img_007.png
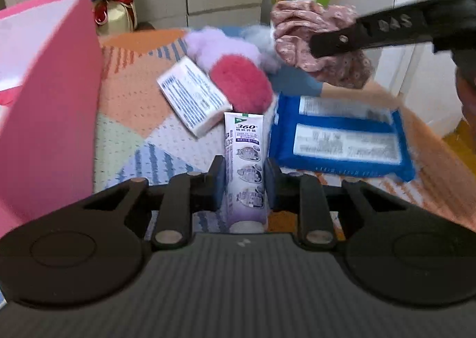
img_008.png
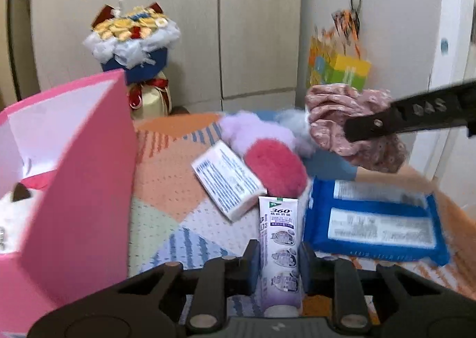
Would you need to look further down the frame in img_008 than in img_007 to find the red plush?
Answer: yes
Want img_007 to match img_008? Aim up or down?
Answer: up
